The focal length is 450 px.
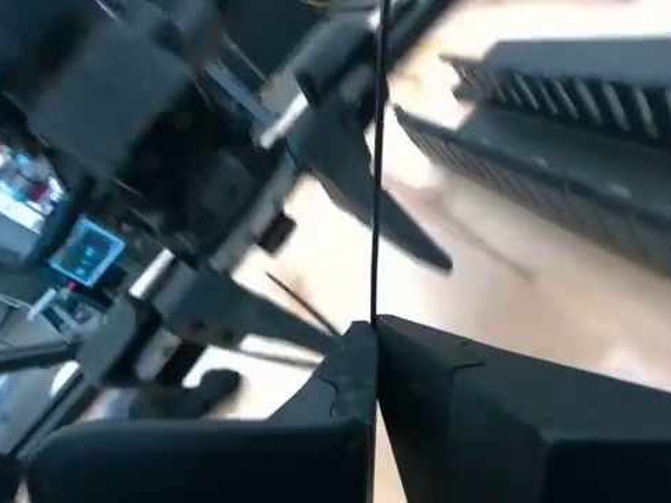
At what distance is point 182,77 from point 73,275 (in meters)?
2.480

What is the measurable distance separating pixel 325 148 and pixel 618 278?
0.127m

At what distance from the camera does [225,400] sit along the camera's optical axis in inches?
12.60

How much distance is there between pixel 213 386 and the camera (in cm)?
32.8

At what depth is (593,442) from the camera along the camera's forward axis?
4.0 cm

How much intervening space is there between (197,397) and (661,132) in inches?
12.51

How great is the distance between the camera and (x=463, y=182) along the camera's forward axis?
274 millimetres

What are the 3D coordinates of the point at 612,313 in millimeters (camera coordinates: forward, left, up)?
(170, -105, -23)

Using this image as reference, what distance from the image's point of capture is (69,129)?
14.2cm

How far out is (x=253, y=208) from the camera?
0.195m

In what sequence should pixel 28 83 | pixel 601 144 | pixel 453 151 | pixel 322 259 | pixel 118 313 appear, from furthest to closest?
1. pixel 322 259
2. pixel 453 151
3. pixel 601 144
4. pixel 118 313
5. pixel 28 83

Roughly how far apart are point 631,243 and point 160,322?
183 millimetres

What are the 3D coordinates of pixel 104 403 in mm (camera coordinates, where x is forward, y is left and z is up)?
(478, 249, -163)

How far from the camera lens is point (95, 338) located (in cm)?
18.2

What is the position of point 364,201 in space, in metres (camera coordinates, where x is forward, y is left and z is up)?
(0.183, -0.011, 0.020)

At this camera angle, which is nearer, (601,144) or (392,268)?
(601,144)

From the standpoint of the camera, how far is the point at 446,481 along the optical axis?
68 mm

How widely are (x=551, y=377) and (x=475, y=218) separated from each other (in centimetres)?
19.8

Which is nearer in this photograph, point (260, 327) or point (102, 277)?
point (260, 327)

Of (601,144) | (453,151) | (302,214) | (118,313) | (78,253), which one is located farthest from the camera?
(78,253)

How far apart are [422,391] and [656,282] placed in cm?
13.6

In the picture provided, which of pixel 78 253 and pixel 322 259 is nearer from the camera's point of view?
pixel 322 259

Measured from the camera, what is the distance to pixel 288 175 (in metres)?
0.200
